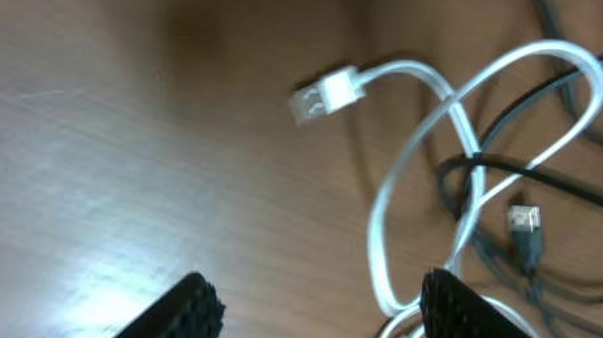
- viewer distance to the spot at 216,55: 15 centimeters
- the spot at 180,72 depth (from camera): 15 centimeters
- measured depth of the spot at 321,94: 17 centimeters
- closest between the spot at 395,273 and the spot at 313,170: the spot at 313,170
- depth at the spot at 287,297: 19 centimeters
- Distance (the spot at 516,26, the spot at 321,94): 10 centimeters
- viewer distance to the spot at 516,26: 19 centimeters
